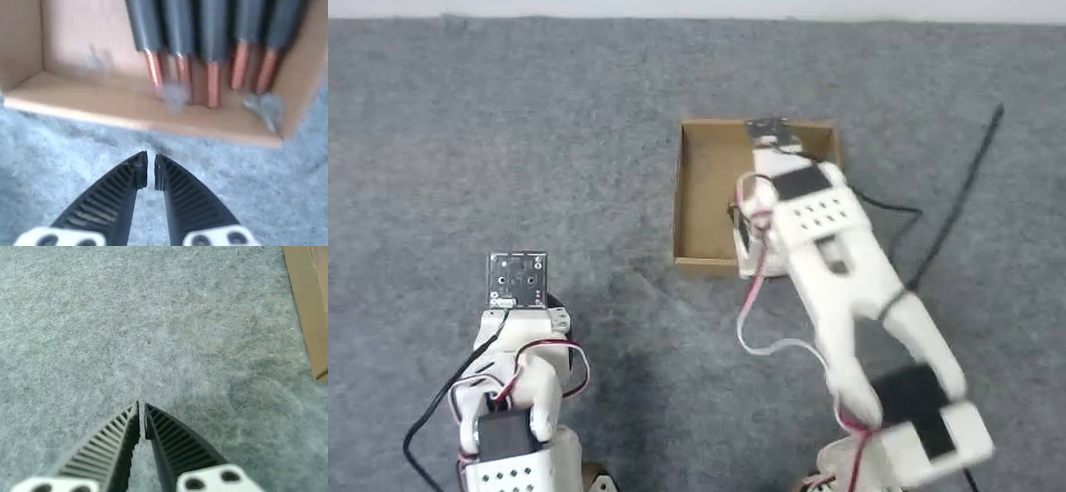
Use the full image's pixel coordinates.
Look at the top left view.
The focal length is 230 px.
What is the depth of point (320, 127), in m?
0.16
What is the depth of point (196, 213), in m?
0.09
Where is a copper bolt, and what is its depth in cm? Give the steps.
Position in the image: (212, 85)
Edges: (213, 62), (214, 107)
Size in the image = sqrt((214 - 213)^2 + (107 - 62)^2) = 45 px
Real size: about 2.8 cm
Distance = focal length * real size / size in the image = 230 * 2.8 / 45 = 14.3 cm
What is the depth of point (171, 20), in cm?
12.5
